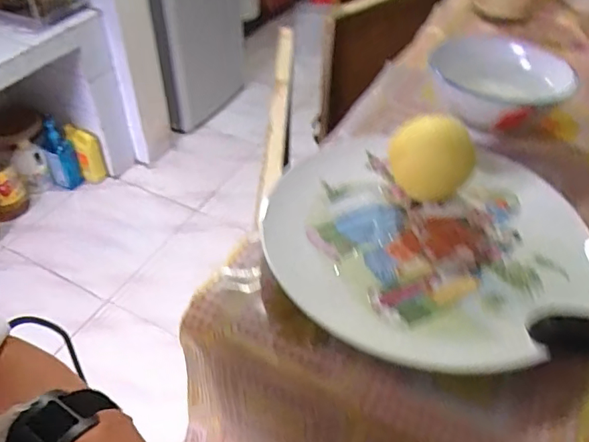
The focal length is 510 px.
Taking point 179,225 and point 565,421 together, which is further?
point 179,225

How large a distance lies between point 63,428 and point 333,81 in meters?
0.868

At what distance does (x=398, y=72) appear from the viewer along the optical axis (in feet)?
2.289

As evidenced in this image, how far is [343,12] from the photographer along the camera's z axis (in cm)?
96.0

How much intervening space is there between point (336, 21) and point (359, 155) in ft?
1.695

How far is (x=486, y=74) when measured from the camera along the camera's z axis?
2.047 ft

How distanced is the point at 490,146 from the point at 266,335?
338 millimetres

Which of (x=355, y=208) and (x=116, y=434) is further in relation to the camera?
(x=355, y=208)

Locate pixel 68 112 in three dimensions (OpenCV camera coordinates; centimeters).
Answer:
(-90.6, -43.3, 203.6)

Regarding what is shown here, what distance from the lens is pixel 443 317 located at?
39.1 centimetres

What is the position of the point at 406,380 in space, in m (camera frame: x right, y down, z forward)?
(0.077, 0.110, 0.357)

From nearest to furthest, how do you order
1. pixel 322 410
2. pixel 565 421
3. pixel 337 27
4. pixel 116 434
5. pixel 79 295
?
1. pixel 116 434
2. pixel 565 421
3. pixel 322 410
4. pixel 337 27
5. pixel 79 295

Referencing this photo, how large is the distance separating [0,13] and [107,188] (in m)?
0.746

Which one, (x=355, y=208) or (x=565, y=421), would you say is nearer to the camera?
(x=565, y=421)

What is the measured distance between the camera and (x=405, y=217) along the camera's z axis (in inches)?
18.64

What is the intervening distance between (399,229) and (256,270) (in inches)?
5.25

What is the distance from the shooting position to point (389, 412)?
36.1 centimetres

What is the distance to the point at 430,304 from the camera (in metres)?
0.400

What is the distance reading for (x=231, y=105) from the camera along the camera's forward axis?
2.716m

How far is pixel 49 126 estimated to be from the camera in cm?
200.9

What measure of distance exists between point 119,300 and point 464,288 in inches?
58.26

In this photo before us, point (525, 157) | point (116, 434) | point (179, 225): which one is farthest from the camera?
point (179, 225)

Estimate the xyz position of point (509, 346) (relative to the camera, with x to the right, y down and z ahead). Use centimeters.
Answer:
(15.2, 8.9, 37.0)
